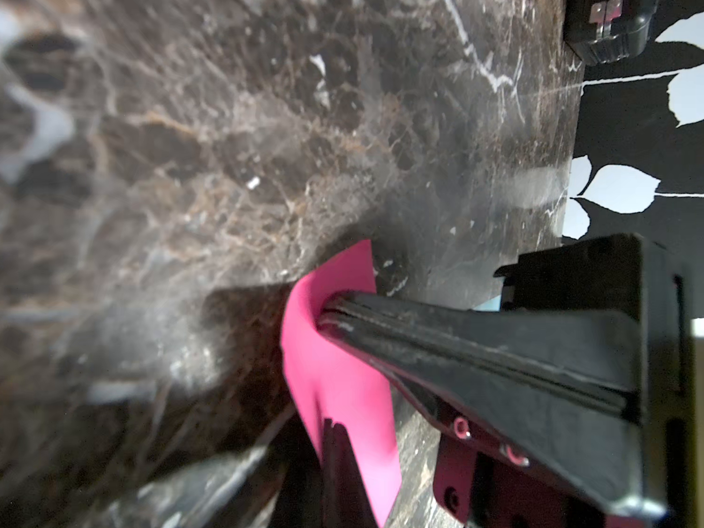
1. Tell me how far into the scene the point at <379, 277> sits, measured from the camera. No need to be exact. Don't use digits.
Twelve centimetres
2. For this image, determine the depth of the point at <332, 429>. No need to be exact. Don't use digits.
Nine centimetres
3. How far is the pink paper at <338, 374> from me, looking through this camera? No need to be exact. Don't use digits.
Ten centimetres
